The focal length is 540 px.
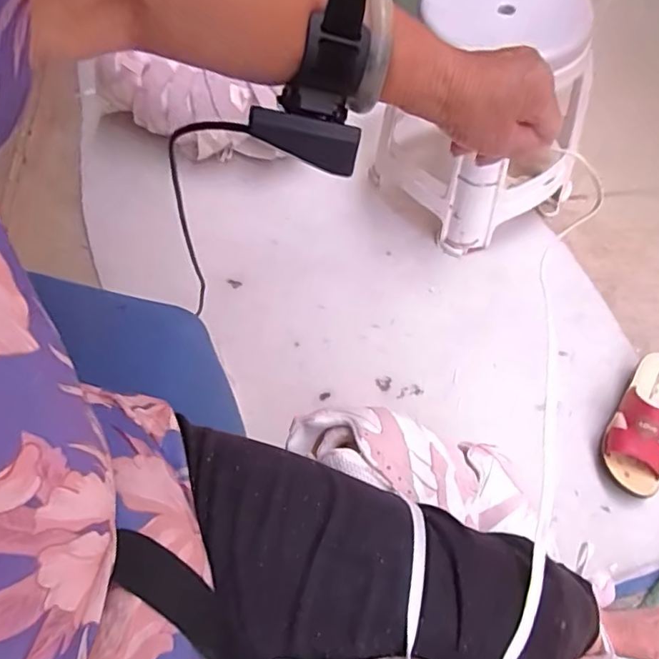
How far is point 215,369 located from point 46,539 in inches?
17.30

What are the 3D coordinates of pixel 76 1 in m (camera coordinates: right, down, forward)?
(-0.114, -0.144, 0.279)

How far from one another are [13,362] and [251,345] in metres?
0.698

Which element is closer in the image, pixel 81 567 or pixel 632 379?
pixel 81 567

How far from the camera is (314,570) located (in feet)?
1.084

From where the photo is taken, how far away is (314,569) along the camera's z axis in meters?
0.331

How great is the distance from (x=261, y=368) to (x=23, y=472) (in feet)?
2.228

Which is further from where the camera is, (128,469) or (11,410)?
(128,469)

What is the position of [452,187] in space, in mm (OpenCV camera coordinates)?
(204, -222, 928)

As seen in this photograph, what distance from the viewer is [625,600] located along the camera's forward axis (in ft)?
2.161

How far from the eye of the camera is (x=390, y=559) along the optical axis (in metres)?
0.331

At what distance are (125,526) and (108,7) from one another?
257 millimetres

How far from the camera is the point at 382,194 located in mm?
1058

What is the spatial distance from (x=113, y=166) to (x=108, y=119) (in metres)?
0.107

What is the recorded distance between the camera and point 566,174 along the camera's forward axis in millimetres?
982

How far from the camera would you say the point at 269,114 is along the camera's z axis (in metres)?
0.359

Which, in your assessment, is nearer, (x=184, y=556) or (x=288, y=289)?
(x=184, y=556)

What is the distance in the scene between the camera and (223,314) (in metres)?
0.935

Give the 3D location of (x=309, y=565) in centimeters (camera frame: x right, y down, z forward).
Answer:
(-1.3, 15.4, 33.2)

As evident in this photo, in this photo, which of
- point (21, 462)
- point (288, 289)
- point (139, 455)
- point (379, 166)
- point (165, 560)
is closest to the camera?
point (21, 462)

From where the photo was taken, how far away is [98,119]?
1184mm

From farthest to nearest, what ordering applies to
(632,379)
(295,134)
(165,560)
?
1. (632,379)
2. (295,134)
3. (165,560)

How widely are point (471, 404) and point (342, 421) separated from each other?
356mm
